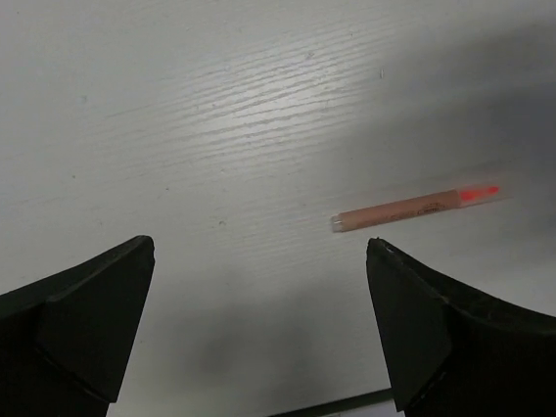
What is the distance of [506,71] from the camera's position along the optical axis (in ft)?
0.810

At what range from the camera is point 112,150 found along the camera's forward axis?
0.252 metres

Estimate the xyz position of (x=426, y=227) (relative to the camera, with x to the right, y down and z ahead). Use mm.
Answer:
(96, 12, 251)

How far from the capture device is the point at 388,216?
0.249 m

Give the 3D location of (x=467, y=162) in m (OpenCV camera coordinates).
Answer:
(0.123, -0.030, 0.249)

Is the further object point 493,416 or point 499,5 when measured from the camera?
point 499,5

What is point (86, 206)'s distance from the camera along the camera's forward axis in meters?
0.253

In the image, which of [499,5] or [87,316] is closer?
[87,316]

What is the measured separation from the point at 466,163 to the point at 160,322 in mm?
227

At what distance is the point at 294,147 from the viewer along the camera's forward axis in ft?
0.821

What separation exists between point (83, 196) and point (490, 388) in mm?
253

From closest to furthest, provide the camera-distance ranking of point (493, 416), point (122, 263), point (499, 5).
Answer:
point (493, 416), point (122, 263), point (499, 5)

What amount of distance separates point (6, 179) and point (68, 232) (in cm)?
5.5

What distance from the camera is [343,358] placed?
0.254 meters

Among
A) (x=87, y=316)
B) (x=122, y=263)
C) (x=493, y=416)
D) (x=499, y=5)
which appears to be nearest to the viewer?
(x=493, y=416)

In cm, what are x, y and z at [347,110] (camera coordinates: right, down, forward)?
(4.5, -6.4, 24.9)

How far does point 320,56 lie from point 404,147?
80 mm

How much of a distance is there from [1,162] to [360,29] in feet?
0.836

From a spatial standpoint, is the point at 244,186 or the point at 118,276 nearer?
the point at 118,276

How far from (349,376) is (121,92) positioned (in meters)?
0.241

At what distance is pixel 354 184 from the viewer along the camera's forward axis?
25.0 centimetres

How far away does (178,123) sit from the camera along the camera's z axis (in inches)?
9.86

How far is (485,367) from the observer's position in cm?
6.7
